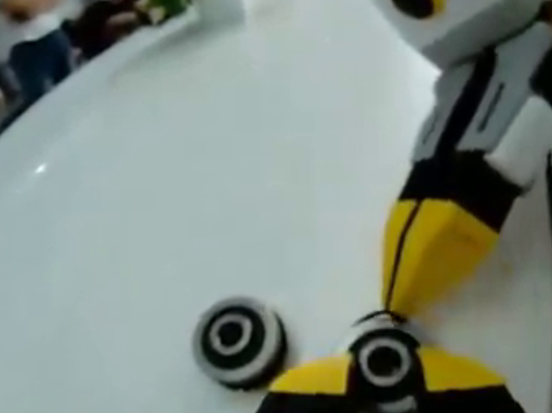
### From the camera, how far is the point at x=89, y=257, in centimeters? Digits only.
25.4

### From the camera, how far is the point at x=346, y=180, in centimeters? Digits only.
22.5

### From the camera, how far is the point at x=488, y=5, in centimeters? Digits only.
10.3

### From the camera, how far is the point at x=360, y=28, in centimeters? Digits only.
45.1

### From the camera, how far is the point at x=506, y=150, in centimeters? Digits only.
9.3

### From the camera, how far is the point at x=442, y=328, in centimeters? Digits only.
13.7

